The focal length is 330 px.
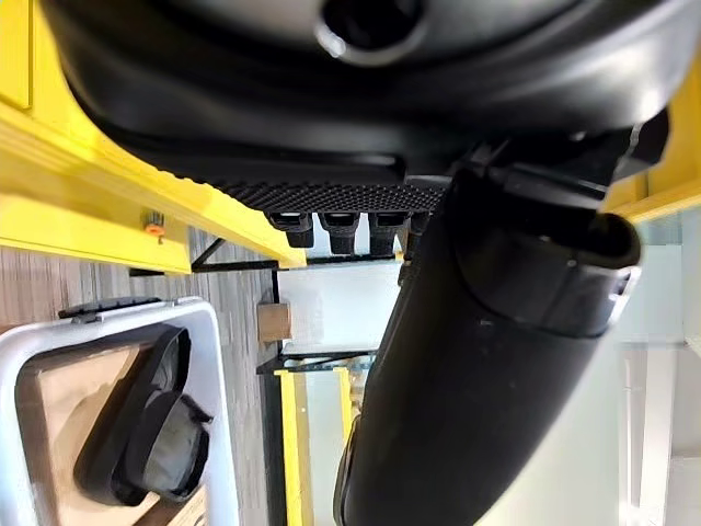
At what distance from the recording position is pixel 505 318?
5.7 cm

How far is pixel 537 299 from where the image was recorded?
5.4cm

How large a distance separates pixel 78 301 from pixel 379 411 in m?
0.999

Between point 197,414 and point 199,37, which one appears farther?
point 197,414

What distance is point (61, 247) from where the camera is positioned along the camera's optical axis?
621 millimetres

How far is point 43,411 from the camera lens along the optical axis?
1.285 ft

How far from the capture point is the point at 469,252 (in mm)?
56

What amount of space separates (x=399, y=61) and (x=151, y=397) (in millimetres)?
585

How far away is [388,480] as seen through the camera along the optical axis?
8.1cm

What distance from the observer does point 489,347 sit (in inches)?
2.38

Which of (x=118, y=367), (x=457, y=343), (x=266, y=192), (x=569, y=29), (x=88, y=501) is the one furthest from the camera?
(x=118, y=367)

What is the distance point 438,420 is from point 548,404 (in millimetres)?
21

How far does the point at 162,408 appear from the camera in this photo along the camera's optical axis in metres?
0.477

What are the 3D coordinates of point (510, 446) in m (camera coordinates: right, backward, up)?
(0.030, -0.068, -0.035)

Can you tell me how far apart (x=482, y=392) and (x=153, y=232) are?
988 millimetres

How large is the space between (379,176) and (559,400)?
55 mm

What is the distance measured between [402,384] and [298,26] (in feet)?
0.209

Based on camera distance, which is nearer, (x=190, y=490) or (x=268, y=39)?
(x=268, y=39)

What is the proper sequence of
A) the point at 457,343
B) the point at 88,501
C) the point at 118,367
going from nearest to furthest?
the point at 457,343, the point at 88,501, the point at 118,367

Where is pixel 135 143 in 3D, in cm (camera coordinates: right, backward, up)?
(-4.0, -5.8, 2.3)

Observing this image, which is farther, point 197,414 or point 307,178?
point 197,414

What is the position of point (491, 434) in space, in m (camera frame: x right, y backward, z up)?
(0.026, -0.067, -0.032)

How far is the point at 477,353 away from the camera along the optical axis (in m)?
0.061
